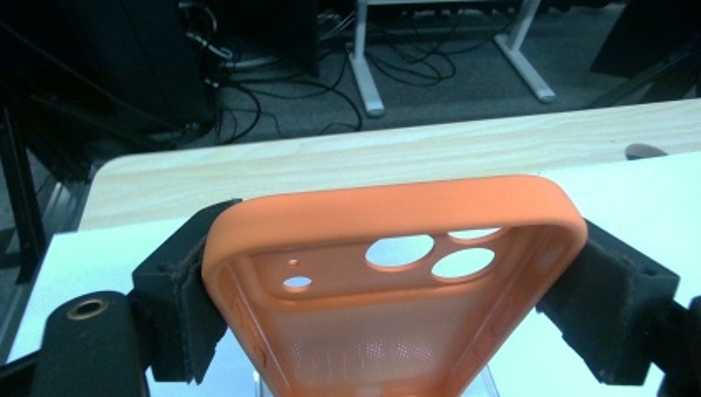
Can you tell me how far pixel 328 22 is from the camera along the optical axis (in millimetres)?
1744

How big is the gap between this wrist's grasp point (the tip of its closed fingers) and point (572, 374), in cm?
20.1

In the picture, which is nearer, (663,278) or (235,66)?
(663,278)

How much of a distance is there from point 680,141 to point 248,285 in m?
0.505

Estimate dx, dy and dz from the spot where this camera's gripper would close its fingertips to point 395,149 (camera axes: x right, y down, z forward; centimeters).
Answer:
(3.7, -5.8, 25.8)

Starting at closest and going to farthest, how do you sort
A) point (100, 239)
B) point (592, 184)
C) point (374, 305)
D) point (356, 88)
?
point (374, 305) → point (100, 239) → point (592, 184) → point (356, 88)

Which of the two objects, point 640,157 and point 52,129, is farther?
point 52,129

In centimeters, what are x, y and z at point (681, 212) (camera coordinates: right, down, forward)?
(28.5, 1.2, 30.7)

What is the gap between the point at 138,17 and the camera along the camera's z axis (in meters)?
0.953

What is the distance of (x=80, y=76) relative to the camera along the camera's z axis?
101.1cm

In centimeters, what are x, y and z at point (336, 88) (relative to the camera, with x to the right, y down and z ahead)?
(-5.9, -45.8, 149.0)

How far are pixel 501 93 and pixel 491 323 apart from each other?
159.9 centimetres

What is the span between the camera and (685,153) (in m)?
0.383

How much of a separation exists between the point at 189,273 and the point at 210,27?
144.8 cm

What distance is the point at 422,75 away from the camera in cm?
155.9

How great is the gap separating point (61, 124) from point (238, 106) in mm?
563

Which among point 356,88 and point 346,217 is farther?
point 356,88

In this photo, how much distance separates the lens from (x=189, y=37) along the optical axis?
106.7cm

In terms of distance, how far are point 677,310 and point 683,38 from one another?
5.392 feet

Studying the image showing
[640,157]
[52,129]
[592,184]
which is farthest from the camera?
[52,129]

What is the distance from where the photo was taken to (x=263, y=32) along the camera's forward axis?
4.428ft

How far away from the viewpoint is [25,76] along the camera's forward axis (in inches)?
37.64

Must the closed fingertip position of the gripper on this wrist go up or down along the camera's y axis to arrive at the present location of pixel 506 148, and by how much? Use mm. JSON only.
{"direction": "up", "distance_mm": 61}

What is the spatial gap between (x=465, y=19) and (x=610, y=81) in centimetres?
74.7

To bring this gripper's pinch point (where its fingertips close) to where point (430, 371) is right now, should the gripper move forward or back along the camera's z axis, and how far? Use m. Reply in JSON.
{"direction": "forward", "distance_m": 0.029}

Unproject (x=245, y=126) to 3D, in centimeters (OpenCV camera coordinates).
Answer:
(-39.3, -27.1, 134.3)

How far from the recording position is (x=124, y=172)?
34.0 cm
